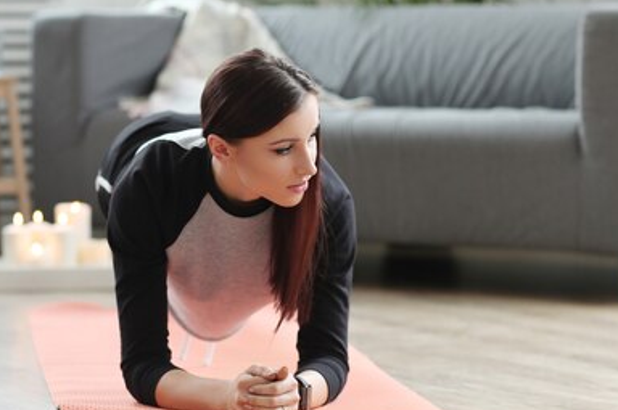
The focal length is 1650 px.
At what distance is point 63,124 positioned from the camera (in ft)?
13.9

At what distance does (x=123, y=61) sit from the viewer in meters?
4.25

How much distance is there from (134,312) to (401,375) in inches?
24.2

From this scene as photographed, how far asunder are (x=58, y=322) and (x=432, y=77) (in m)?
1.44

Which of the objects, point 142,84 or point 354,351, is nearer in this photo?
point 354,351

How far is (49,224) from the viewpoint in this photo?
400 cm

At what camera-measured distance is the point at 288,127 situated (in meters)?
2.15

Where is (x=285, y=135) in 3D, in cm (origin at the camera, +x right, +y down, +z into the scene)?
(-3, -9, 216)

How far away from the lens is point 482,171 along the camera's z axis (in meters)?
3.68

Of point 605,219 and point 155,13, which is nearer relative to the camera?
point 605,219

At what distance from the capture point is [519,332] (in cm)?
326

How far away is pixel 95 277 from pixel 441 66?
1.11 meters

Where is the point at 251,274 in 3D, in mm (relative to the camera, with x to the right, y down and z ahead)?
(-84, 102, 2433)

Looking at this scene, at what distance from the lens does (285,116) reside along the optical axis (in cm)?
215

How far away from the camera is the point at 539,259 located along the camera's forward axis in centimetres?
452

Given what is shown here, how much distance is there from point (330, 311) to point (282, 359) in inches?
20.1

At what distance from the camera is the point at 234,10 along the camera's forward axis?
4.46 meters

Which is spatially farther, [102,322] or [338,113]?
[338,113]

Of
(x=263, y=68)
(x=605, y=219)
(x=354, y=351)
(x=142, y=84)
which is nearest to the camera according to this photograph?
(x=263, y=68)

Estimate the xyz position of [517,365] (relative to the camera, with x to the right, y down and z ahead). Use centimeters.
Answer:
(36, 28, 287)

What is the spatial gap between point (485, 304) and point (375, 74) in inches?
37.4

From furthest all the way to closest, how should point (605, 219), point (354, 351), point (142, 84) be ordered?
point (142, 84)
point (605, 219)
point (354, 351)

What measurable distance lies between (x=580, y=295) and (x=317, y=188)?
1.66 metres
